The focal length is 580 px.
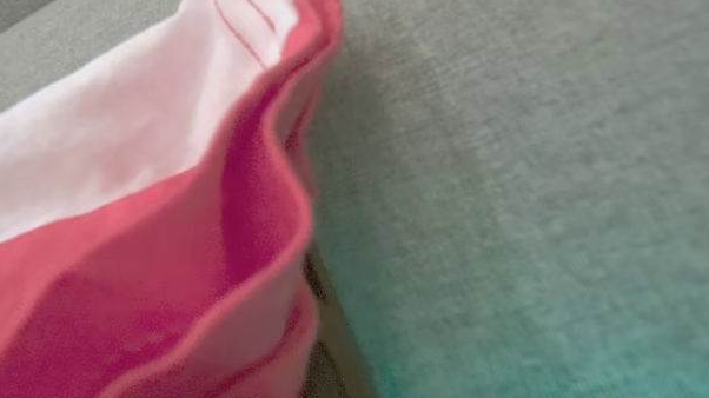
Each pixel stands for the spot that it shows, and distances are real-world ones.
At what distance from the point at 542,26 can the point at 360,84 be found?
3.2 centimetres

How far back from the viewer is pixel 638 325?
8.2 centimetres

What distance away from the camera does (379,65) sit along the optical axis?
11.3 cm

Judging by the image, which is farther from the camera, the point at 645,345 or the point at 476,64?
the point at 476,64

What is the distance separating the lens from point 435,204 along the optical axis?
3.80 inches

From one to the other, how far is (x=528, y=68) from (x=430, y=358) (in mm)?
51

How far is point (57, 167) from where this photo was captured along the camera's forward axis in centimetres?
11.0

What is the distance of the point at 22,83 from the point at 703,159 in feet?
0.559

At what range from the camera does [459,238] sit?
3.66 inches

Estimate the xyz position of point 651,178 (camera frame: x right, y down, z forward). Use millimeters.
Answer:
(41, -3, 90)

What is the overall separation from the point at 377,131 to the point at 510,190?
2.5 centimetres

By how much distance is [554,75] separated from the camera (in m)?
0.101

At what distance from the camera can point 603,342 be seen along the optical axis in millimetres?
82

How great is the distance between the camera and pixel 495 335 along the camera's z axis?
86 millimetres

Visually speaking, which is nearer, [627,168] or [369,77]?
[627,168]

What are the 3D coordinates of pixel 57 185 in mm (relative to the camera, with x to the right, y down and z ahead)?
(-60, -2, 110)

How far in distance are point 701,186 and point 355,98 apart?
2.15 inches

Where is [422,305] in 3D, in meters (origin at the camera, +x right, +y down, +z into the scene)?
(0.010, 0.016, 0.090)

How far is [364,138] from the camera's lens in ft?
0.349

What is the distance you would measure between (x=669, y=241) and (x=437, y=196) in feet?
0.102
